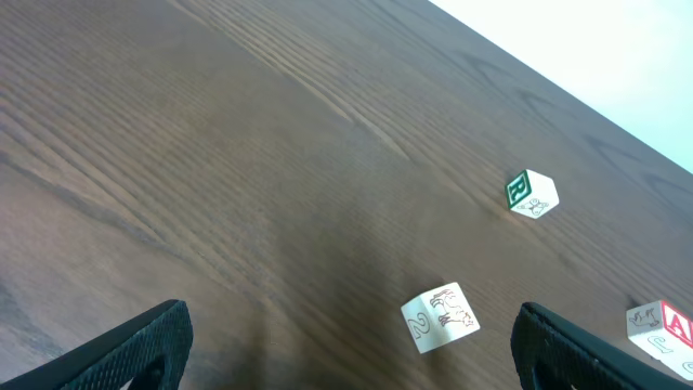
As for the spot at pixel (316, 225) and the spot at pixel (630, 225), the farther away is the spot at pixel (630, 225).
The estimated distance from the spot at pixel (298, 232) to the spot at pixel (630, 225) is 380 mm.
In this image, the depth of the spot at pixel (115, 181) is roughly 207 mm.
